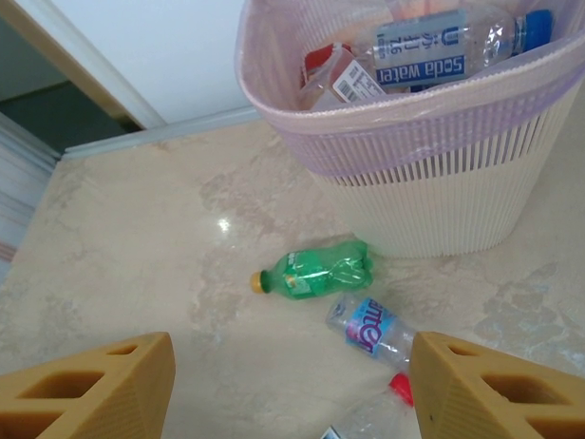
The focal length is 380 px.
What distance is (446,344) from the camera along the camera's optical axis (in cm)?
8.4

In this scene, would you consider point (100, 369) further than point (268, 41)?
No

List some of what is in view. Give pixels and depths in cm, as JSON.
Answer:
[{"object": "bin", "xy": [443, 207], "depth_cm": 34.1}]

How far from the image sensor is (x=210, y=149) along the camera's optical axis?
0.713m

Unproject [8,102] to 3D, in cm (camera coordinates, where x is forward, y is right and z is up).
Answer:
(305.9, -237.4, 97.9)

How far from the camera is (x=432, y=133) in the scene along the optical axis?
0.239 metres

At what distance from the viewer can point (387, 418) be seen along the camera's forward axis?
0.404 m

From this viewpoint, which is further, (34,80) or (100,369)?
(34,80)

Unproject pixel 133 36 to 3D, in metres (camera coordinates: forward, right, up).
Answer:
(0.687, -0.298, 0.342)

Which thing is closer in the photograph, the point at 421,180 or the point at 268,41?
the point at 421,180

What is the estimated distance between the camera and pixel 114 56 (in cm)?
73.4

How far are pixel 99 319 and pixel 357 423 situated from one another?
448 mm

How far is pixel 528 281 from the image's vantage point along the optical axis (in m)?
0.417

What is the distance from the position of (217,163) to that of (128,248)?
221 millimetres

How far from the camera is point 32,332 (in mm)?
663

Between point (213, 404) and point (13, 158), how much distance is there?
763mm

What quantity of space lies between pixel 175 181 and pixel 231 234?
0.189 m

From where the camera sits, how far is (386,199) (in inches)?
13.14
